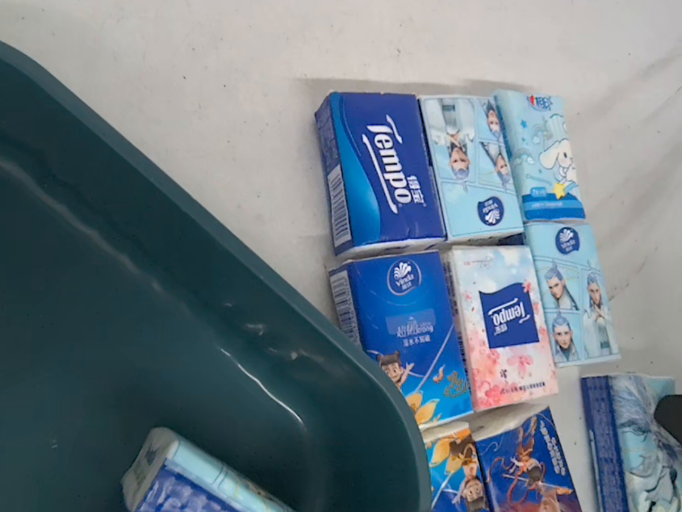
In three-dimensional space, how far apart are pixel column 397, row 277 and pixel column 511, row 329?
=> ~6.7 cm
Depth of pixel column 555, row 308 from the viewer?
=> ~29.7 cm
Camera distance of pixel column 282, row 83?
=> ~27.5 cm
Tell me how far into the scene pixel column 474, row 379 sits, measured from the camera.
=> ~26.3 cm
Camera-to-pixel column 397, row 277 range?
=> ~25.3 cm
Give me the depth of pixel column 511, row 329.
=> ~27.8 cm
